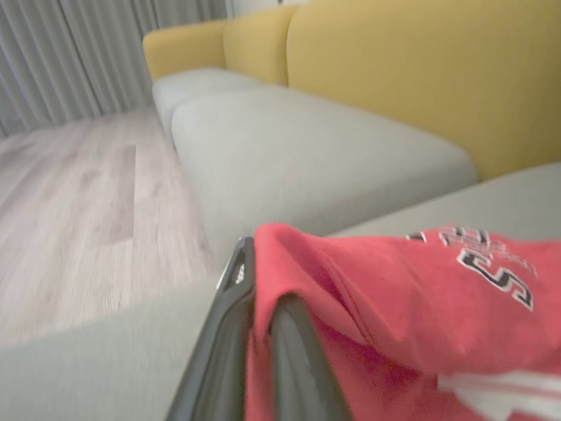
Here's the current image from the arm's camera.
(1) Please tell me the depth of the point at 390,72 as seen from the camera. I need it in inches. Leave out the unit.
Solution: 32.9
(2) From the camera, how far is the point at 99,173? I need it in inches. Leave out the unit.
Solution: 62.3
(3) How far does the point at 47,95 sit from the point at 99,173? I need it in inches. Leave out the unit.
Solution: 75.7
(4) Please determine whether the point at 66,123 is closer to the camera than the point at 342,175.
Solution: Nope
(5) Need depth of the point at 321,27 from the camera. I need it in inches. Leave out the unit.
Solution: 43.0
